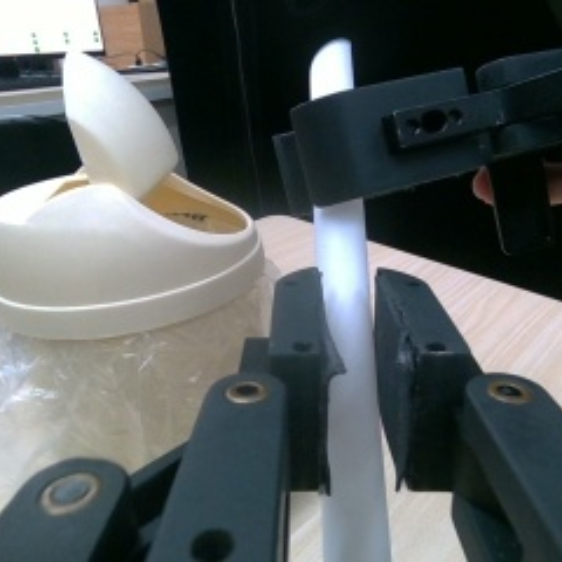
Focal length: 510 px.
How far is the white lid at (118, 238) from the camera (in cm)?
21.1
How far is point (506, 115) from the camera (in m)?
0.115
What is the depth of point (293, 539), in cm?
26.6
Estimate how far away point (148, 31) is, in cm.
189.7
